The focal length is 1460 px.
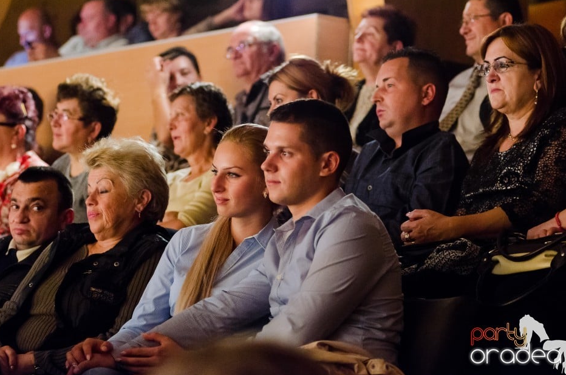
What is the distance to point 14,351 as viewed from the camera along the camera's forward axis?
4.47 m

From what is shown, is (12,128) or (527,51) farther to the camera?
(12,128)

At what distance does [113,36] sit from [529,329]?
632 centimetres

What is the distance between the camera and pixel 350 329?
11.1 ft

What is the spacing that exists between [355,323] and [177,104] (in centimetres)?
369

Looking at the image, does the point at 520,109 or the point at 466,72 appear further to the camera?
the point at 466,72

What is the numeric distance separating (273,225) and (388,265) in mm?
917

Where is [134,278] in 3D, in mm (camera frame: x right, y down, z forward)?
(-470, 286, 4611)

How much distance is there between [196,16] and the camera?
29.0 feet

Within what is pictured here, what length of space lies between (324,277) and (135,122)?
18.6 feet

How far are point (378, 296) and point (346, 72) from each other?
3.20 metres

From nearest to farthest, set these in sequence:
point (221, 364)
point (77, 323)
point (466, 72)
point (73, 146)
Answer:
point (221, 364), point (77, 323), point (466, 72), point (73, 146)

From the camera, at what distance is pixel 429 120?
17.3ft

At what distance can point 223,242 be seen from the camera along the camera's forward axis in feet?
14.0

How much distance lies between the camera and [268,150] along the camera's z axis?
3990 millimetres

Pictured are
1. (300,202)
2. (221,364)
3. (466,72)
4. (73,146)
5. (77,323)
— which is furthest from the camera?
(73,146)

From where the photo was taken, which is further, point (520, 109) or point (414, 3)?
point (414, 3)

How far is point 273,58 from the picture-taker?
7445mm

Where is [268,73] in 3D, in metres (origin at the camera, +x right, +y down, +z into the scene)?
(-0.07, -0.52, 6.70)

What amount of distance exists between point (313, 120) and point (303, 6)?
4.06 meters

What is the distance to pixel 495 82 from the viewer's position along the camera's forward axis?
4.71 metres

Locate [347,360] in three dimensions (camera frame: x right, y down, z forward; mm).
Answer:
(130, 352, 2965)

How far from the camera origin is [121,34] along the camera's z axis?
946 cm
